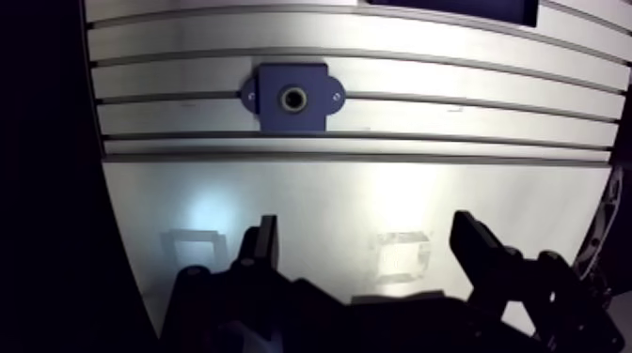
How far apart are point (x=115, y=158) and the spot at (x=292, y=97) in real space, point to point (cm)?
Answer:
25.1 cm.
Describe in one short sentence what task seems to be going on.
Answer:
The gripper seems to be held over a work surface with a blue fixture, perhaps for a part-handling task, but the exact task isn't clear.
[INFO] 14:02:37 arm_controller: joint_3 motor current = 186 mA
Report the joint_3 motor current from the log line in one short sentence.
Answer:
The joint_3 motor current is 186 mA.
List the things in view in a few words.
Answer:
Slotted metal surface, blue fixture with round hole, pale square outlines, black gripper
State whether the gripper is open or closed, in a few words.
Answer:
The gripper is open
